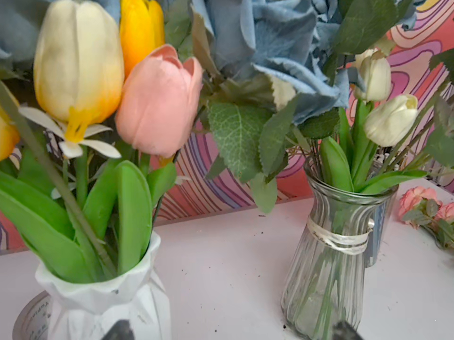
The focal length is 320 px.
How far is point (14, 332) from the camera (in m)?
0.350
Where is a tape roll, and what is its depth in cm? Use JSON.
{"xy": [33, 321], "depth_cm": 37.2}
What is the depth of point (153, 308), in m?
0.188
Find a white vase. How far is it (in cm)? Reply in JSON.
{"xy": [90, 306], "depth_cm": 17.1}
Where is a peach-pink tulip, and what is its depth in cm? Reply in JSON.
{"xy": [162, 88], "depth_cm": 12.8}
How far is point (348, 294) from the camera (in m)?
0.363
